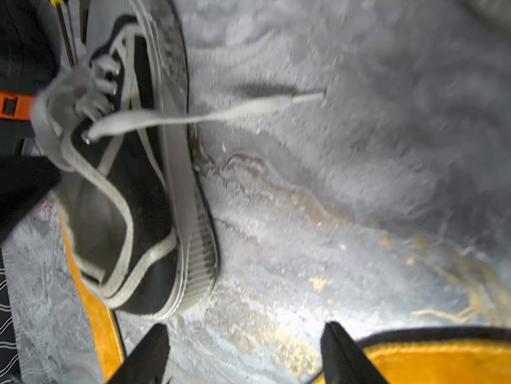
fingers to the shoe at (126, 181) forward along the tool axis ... 0.085m
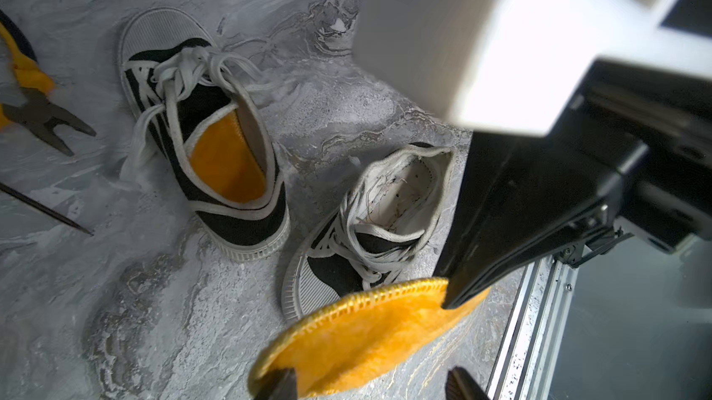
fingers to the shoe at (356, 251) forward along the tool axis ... 0.144m
